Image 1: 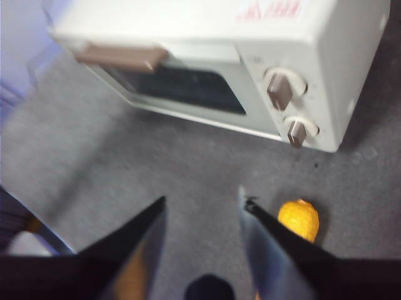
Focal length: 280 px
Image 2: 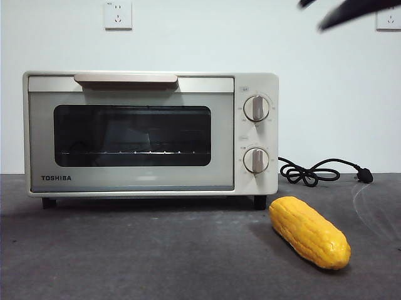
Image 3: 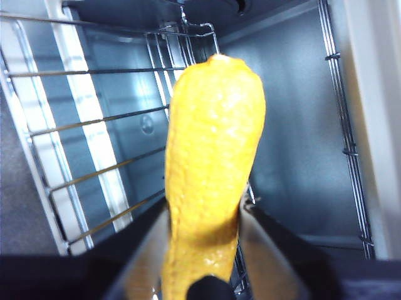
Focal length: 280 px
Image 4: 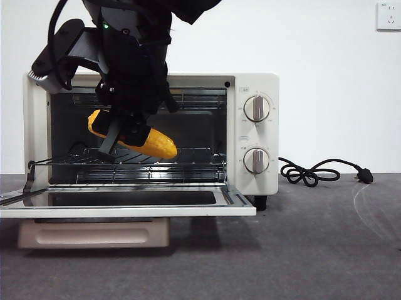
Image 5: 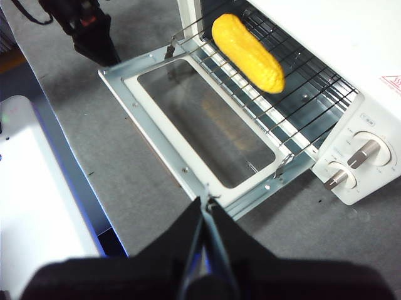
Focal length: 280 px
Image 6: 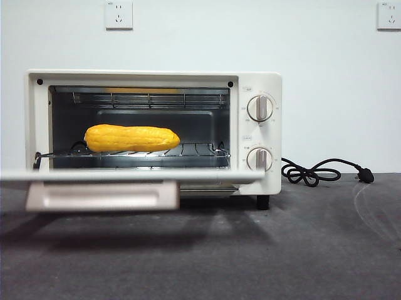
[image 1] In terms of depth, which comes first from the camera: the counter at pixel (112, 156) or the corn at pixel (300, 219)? the corn
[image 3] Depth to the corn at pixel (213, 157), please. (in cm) 10.1 centimeters
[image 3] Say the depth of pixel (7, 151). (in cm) 16.3 centimeters
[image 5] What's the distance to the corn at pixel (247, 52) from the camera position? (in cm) 35.2 centimeters
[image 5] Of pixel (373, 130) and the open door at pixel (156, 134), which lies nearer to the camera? pixel (373, 130)
